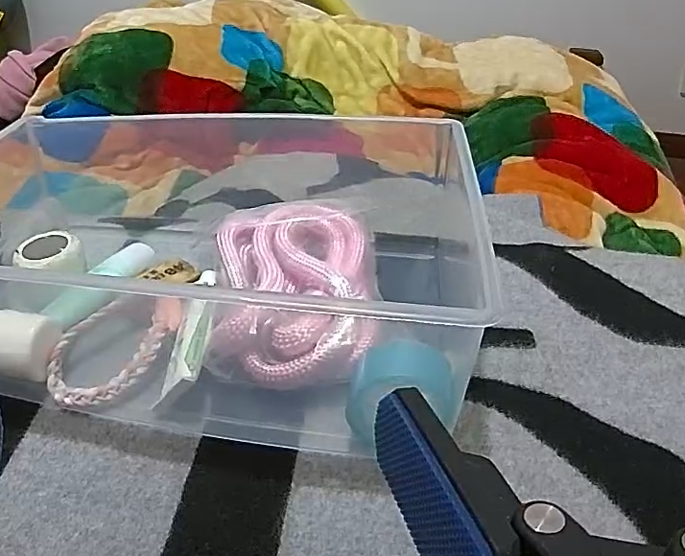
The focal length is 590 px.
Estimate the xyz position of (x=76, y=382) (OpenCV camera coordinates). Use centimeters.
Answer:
(-10.0, 4.1, 20.7)

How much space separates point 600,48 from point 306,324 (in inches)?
71.22

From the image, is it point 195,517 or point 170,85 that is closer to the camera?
point 195,517

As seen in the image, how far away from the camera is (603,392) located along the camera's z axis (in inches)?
9.27

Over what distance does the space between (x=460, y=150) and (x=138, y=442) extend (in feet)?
0.603

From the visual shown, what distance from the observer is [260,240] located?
28.6 centimetres

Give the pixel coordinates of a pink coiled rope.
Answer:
(297,283)

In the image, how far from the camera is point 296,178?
12.33 inches

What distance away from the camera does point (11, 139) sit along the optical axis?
0.966 ft

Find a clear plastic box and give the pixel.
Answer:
(475, 225)

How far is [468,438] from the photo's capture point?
8.60 inches

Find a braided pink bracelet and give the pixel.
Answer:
(101, 369)

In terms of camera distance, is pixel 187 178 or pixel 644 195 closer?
pixel 187 178

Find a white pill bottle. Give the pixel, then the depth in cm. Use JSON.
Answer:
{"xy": [0, 342], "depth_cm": 20.1}

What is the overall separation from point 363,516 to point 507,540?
0.119 m

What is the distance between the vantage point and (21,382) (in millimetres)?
214

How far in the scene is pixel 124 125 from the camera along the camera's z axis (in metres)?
0.306

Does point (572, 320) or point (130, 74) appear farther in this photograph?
point (130, 74)

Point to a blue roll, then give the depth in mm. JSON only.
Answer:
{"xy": [403, 374], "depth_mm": 184}

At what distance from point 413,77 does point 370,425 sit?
0.698 metres

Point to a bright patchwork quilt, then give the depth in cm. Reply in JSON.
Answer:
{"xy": [293, 62], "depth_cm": 82.0}

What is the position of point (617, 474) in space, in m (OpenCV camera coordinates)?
(0.108, 0.072, 0.199)

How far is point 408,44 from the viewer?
0.830m
